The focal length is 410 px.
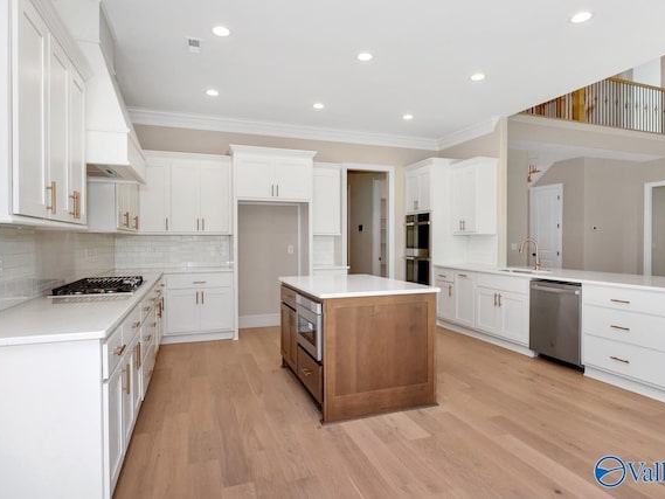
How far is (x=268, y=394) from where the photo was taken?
3338 millimetres

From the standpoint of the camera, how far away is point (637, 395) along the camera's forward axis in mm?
3182

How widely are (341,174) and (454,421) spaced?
4019 mm

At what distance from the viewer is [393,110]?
5148mm

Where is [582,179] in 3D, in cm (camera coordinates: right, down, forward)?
(455, -127, 731)

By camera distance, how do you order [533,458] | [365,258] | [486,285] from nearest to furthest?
[533,458], [486,285], [365,258]

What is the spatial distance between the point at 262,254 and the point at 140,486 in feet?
12.6

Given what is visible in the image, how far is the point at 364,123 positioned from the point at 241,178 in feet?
6.31

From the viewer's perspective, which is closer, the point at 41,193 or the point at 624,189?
the point at 41,193

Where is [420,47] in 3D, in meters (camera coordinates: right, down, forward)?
(0.75, -1.74, 3.48)

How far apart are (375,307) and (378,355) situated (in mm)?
341

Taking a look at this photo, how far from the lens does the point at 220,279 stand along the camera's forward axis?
5.00 meters

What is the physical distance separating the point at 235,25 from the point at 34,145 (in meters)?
1.94

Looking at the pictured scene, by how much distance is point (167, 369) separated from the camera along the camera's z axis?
3.95 meters

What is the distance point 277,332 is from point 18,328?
3.79m

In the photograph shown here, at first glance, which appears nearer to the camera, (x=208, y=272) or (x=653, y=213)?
(x=208, y=272)

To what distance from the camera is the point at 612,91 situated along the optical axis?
675cm

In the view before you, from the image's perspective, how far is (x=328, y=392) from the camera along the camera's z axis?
2786mm

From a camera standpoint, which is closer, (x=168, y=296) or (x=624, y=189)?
(x=168, y=296)

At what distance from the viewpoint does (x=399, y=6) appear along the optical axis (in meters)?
2.87

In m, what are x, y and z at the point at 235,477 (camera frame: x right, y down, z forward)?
(-0.52, 1.21, 2.18)

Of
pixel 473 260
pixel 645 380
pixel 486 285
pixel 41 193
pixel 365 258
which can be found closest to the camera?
pixel 41 193

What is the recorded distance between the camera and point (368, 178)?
7507 mm
